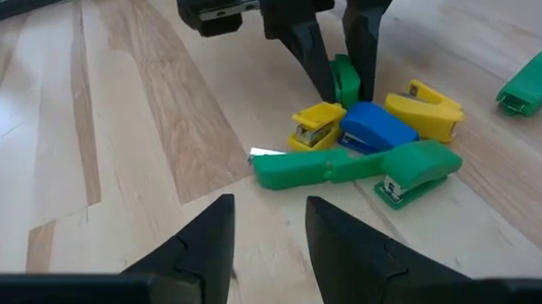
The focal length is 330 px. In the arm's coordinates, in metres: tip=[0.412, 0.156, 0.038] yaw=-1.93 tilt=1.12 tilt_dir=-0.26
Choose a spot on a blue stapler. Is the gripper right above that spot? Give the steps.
Blue stapler: pixel (376, 131)
Where the gripper would land: (289, 274)
Gap right in the picture ~ 0.052 m
Gap up in the picture ~ 0.062 m
Picture right, in the arm's axes = (cos(yaw), sin(yaw)) = (cos(-1.93), sin(-1.93)) = (-0.352, -0.936)
Picture up, in the arm's axes = (-sin(yaw), cos(yaw)) = (0.936, -0.352)
Move = gap right * picture right + gap up * picture up = 0.052 * (-0.352, -0.936) + 0.062 * (0.936, -0.352) = (0.040, -0.070) m
Goal = tip + move = (0.412, 0.156) + (0.040, -0.070) = (0.452, 0.086) m
Distance to move = sqrt(0.040**2 + (-0.070)**2) = 0.081 m
Lined up (within 0.02 m)? 0.081 >= 0.02, so no
